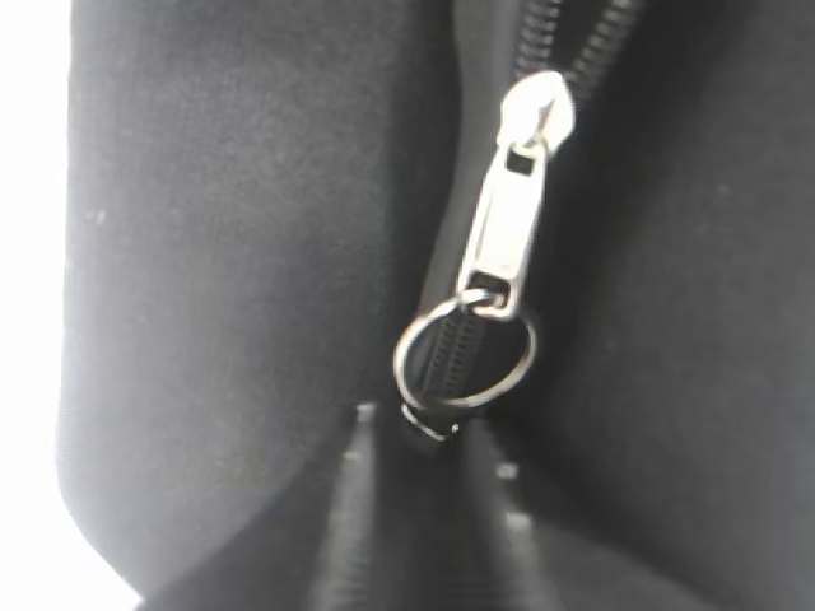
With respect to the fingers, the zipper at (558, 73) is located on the right.
